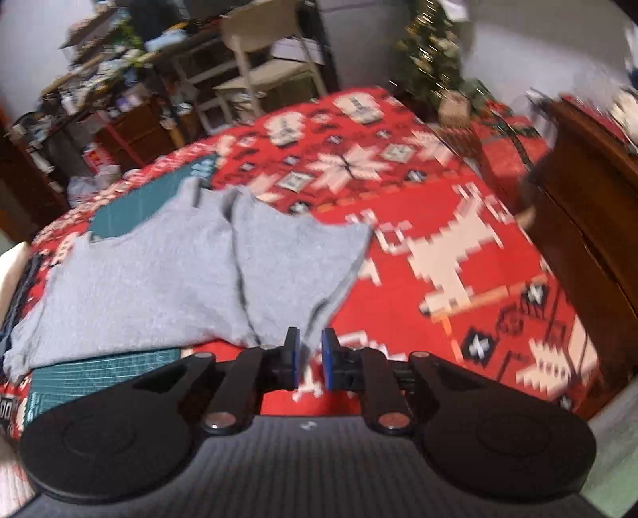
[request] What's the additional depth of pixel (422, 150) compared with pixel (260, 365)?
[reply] around 0.229 meters
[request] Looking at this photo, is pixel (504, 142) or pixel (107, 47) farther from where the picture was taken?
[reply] pixel (107, 47)
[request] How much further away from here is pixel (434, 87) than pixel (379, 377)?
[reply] around 1.105 meters
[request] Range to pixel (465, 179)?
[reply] around 0.267 meters
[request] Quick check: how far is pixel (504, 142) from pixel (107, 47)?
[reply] around 2.348 meters
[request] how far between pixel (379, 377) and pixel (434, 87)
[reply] around 1.547 meters
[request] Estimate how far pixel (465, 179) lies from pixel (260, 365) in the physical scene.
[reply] around 0.280 meters
